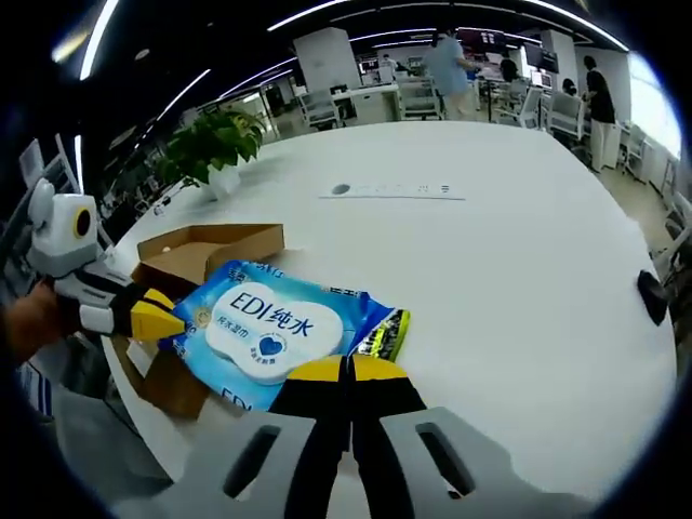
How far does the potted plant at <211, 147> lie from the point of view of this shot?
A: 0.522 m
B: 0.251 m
A
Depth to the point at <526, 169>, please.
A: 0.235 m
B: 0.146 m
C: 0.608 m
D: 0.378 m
D
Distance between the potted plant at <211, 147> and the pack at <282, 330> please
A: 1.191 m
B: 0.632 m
B
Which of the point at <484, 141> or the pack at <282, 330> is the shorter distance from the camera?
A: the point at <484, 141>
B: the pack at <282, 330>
B
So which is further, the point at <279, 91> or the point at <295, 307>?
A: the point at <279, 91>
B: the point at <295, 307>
A
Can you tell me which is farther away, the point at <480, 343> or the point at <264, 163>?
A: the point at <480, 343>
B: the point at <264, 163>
B
